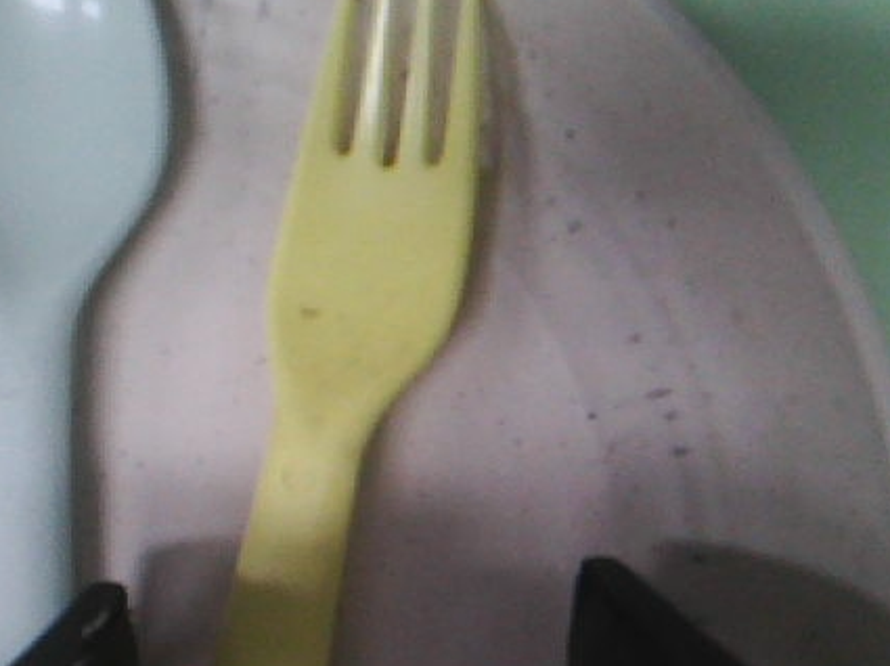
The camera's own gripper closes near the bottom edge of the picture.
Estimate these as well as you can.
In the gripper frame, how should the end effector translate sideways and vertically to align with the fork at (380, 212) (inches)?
Right by 0.1 in, then up by 1.7 in.
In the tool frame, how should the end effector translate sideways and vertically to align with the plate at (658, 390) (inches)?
Right by 1.4 in, then up by 0.9 in.
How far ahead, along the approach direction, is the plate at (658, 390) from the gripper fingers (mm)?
24 mm.
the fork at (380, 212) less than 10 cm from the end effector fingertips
Yep.
